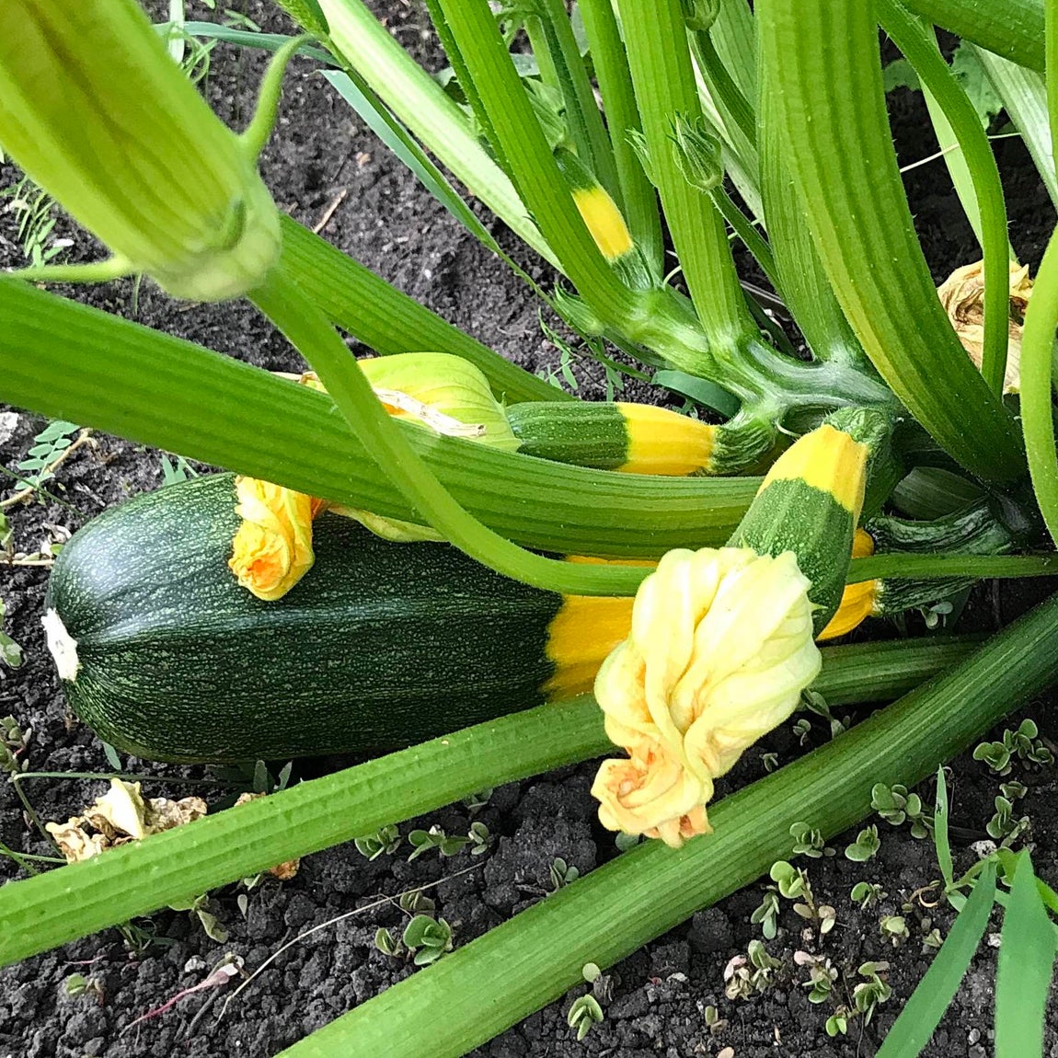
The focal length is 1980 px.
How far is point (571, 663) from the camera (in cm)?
63.5
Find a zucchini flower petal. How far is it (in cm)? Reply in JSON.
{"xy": [699, 684], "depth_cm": 48.1}
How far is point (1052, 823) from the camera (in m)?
0.621
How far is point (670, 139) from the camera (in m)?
0.610
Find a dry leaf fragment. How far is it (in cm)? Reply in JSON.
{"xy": [120, 821], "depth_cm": 63.5}
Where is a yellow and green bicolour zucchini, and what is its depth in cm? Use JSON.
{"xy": [299, 643], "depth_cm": 61.0}
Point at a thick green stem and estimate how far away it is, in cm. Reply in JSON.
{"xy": [595, 20], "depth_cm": 64.4}
